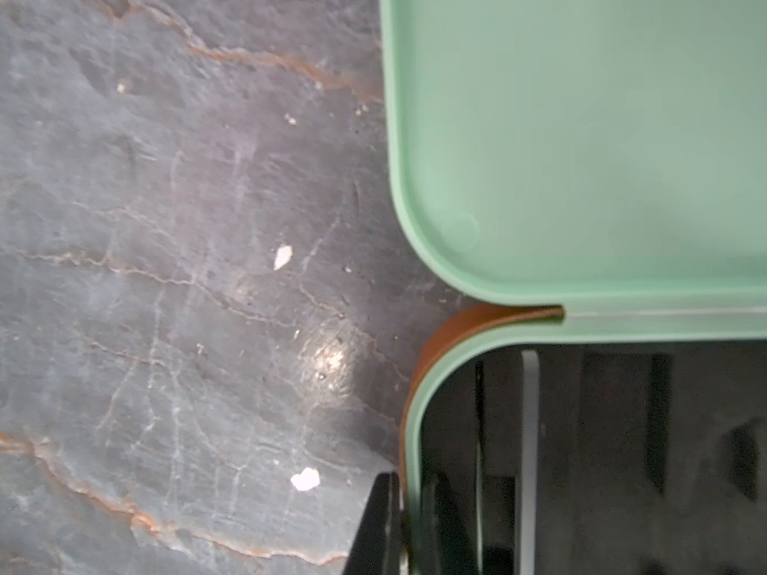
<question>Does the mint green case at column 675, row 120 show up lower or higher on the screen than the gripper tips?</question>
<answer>Higher</answer>
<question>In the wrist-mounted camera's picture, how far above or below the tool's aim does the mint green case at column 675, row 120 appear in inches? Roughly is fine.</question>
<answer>3 inches up</answer>
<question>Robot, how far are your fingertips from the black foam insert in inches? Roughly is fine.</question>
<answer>Approximately 3 inches</answer>
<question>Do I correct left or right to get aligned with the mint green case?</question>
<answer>Right</answer>
